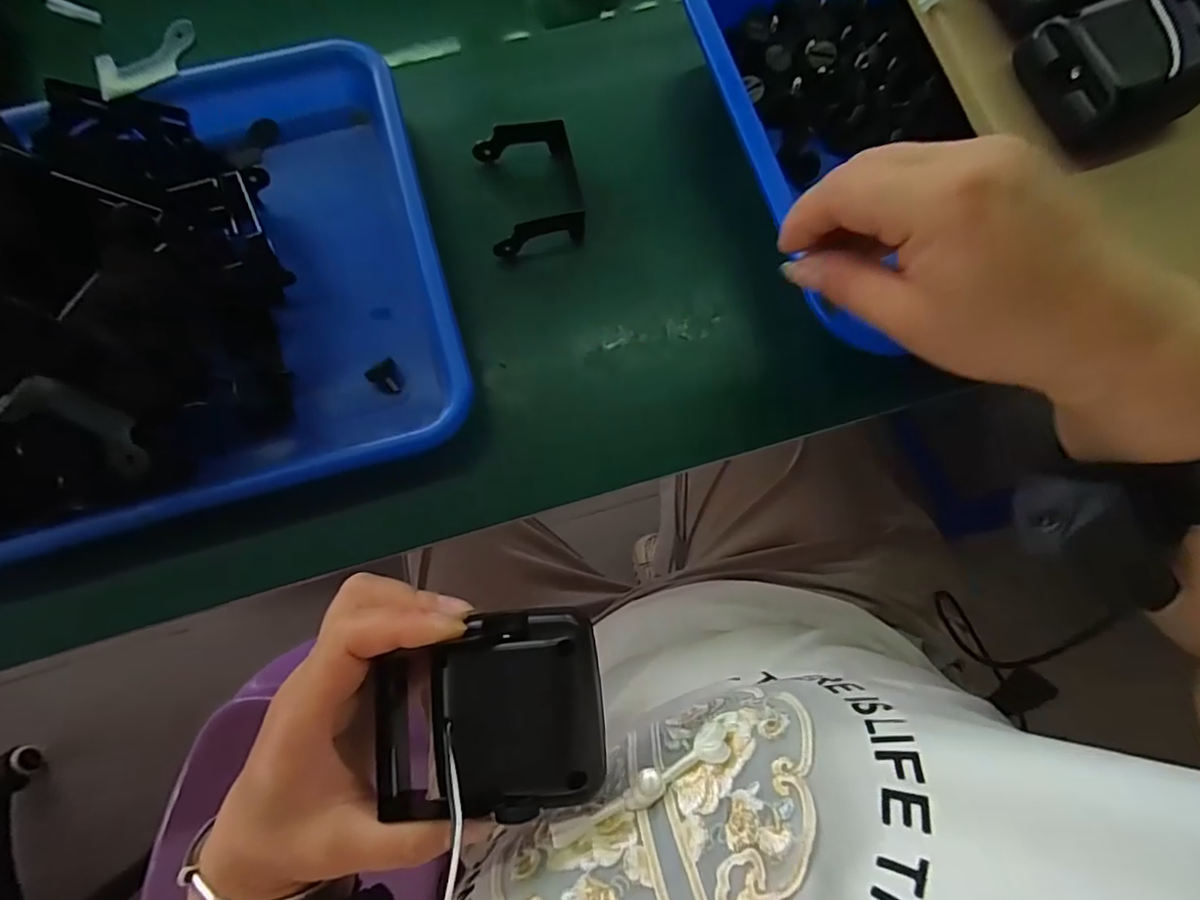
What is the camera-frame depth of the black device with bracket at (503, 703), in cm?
21.0
